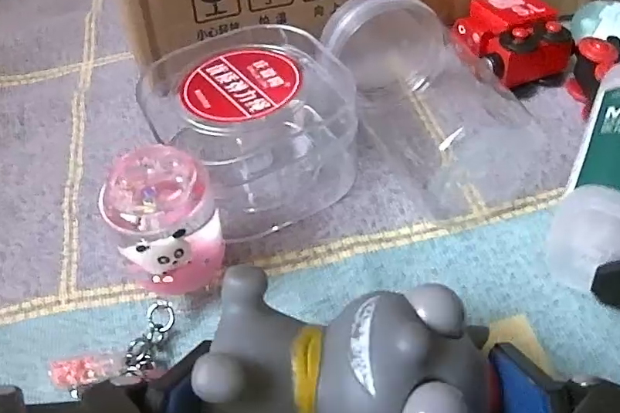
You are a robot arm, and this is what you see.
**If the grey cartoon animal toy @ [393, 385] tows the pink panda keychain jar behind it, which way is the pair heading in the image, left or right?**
Right

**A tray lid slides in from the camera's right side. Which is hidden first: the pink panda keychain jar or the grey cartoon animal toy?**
The grey cartoon animal toy

